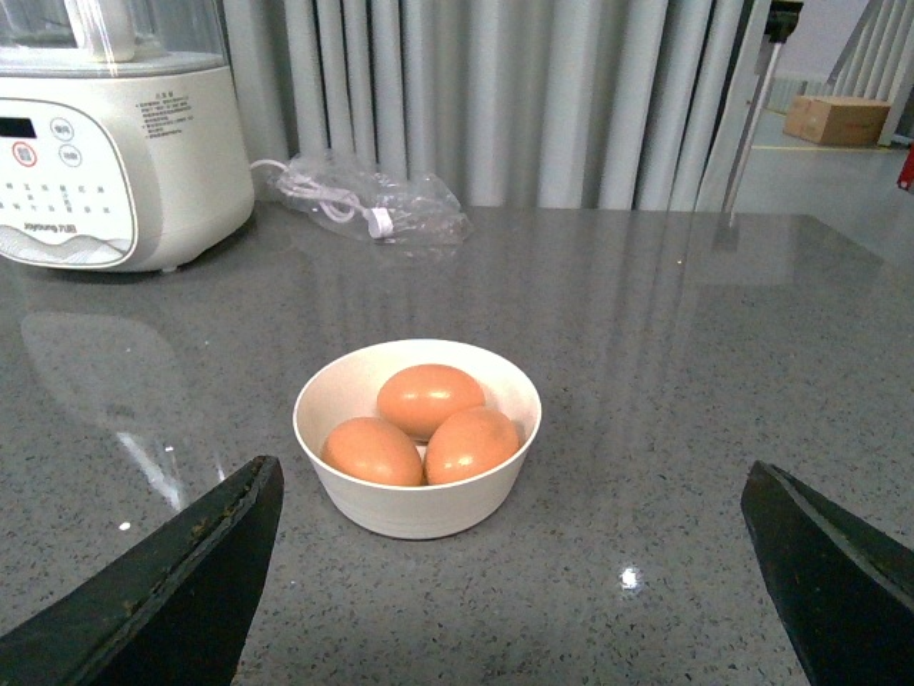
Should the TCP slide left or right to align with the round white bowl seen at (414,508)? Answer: left
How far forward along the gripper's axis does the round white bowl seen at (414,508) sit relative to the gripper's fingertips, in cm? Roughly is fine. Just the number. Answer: 10
